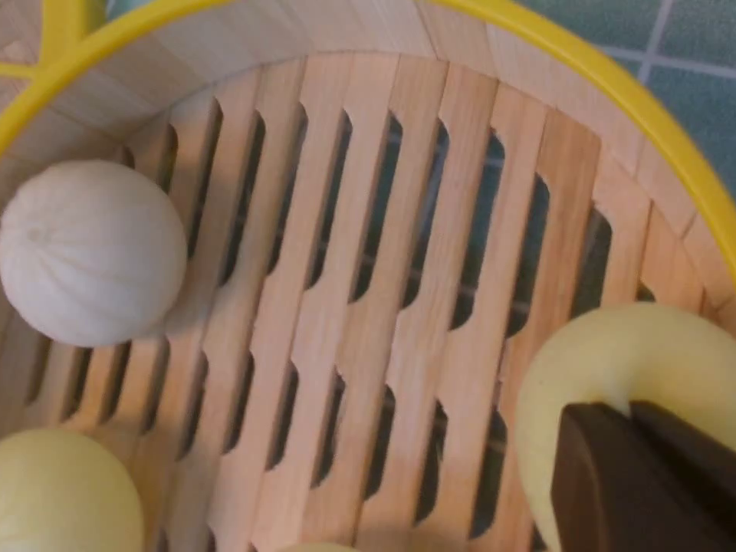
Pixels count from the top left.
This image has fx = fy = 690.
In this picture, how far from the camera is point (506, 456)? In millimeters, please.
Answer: 173
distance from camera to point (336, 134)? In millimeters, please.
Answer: 203
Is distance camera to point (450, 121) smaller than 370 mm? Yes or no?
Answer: Yes
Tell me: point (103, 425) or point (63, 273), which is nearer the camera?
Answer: point (63, 273)
